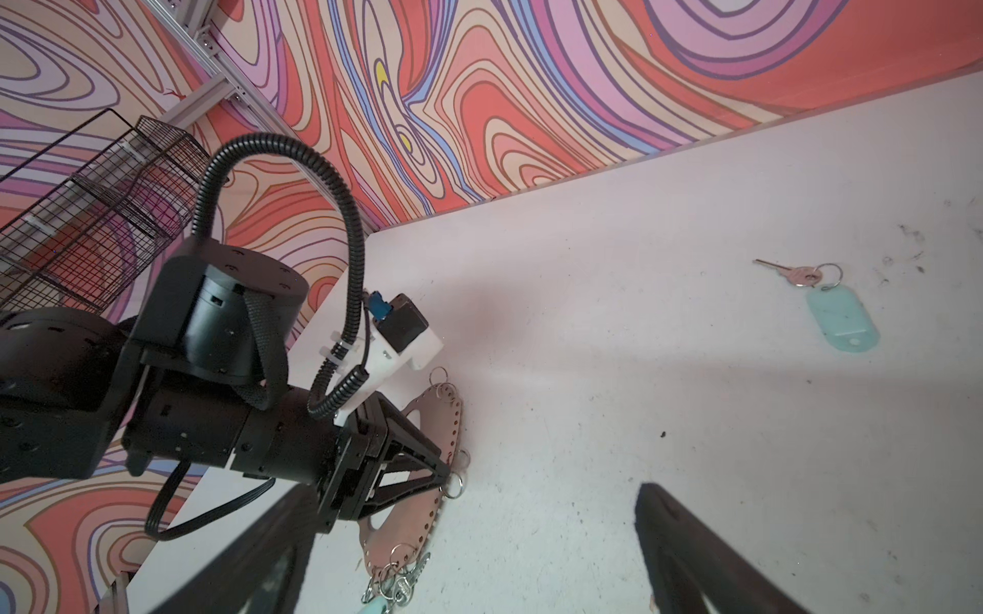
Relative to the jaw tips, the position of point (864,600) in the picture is lower.
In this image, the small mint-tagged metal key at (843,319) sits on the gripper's right.
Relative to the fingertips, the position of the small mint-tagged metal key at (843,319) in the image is higher.
